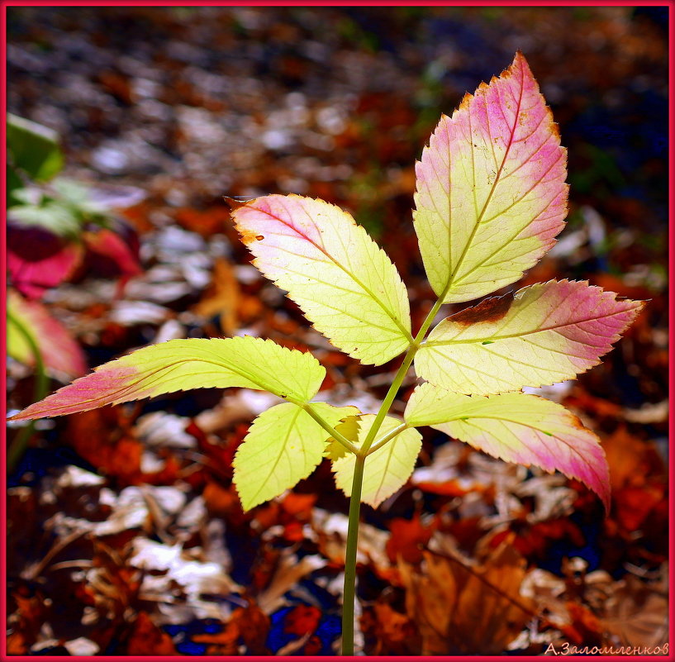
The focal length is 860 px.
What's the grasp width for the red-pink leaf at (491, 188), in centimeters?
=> 3.4cm
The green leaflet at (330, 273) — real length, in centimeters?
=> 4.9cm
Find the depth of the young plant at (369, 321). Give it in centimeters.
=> 19.9cm
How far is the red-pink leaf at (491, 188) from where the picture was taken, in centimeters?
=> 19.3cm
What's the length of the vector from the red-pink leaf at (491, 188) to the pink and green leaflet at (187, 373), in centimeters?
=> 7.9cm
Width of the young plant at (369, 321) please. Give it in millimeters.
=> 131mm
